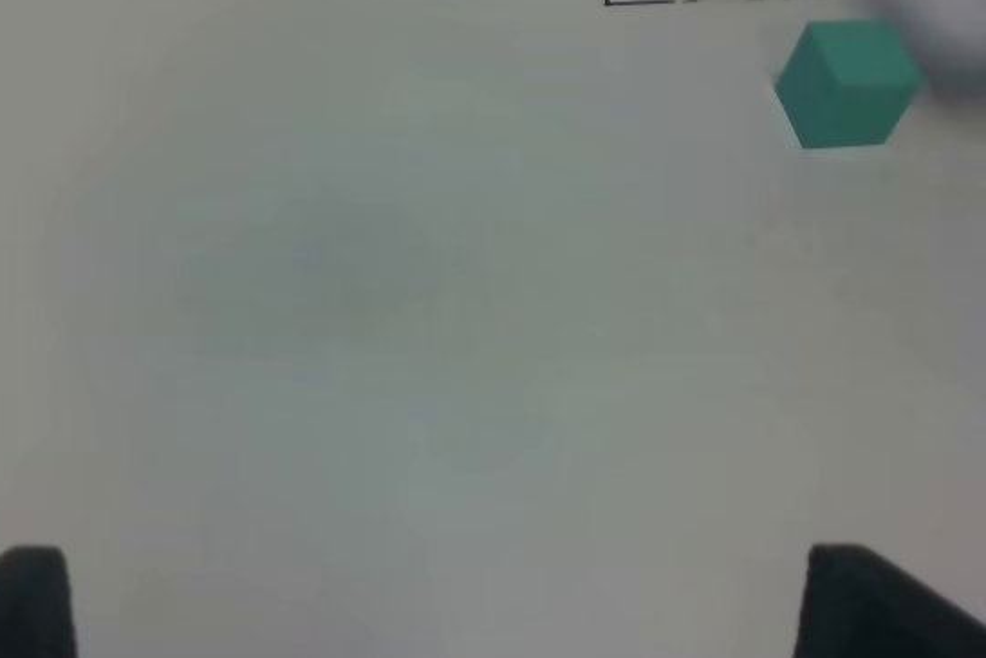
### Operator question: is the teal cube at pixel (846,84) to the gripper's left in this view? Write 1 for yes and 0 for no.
0

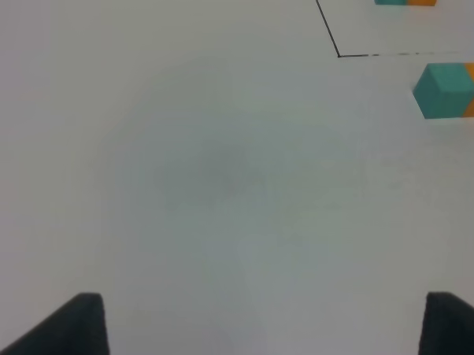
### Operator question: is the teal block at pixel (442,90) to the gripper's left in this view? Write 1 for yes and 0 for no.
0

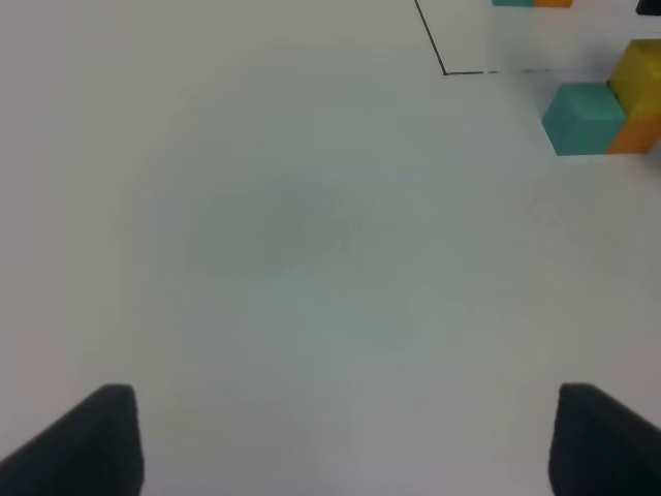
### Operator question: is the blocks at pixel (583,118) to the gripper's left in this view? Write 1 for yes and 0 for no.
0

